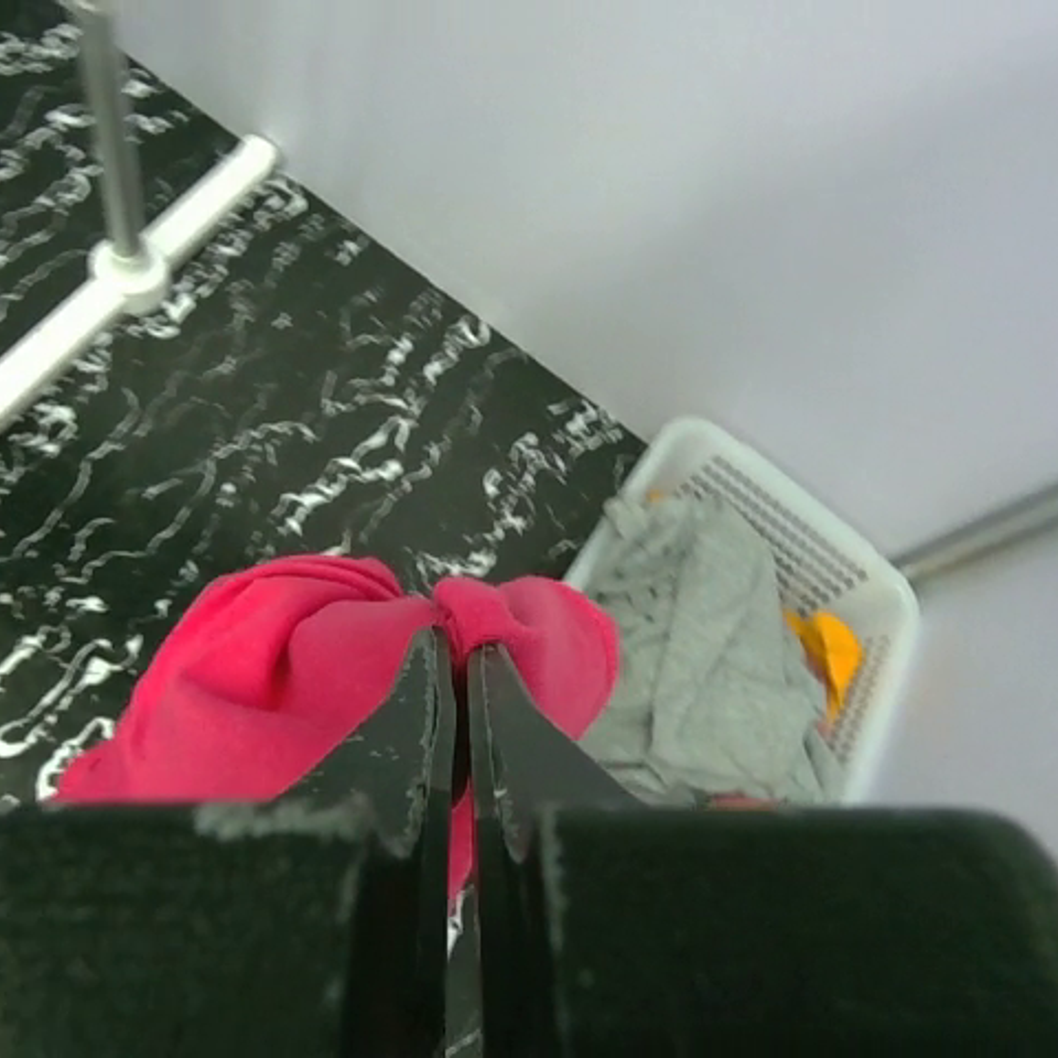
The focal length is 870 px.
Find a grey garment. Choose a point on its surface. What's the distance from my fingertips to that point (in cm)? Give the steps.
Where the fingertips would meet: pixel (463, 651), depth: about 14.9 cm
Grey garment: pixel (717, 706), depth: about 59.6 cm
Ahead = object depth - fingertip depth = 59.6 - 14.9 = 44.7 cm
Right of the fingertips: about 17.0 cm
Down from the fingertips: about 9.7 cm
Distance = sqrt(ahead^2 + right^2 + down^2) = sqrt(44.7^2 + 17.0^2 + 9.7^2) = 48.8 cm
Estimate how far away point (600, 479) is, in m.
0.779
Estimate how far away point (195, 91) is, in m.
0.780
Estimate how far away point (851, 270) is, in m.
0.571
